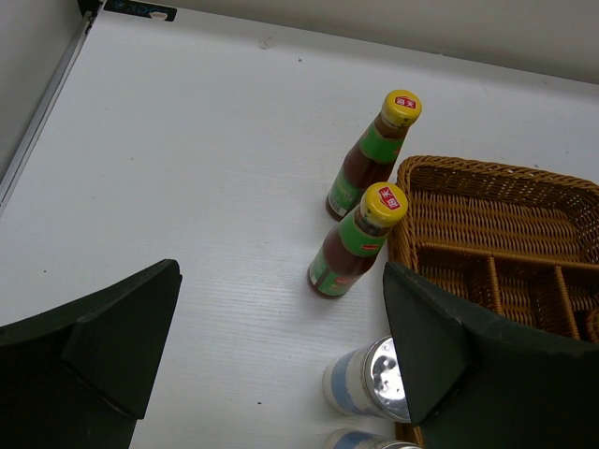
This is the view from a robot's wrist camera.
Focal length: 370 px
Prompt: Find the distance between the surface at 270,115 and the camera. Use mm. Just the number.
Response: 530

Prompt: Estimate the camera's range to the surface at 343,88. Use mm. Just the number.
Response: 574

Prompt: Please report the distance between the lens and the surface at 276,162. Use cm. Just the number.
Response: 49.7

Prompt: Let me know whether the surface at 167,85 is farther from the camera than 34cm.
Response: yes

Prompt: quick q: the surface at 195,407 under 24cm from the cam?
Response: no

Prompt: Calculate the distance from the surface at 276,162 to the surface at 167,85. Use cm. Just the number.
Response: 20.0

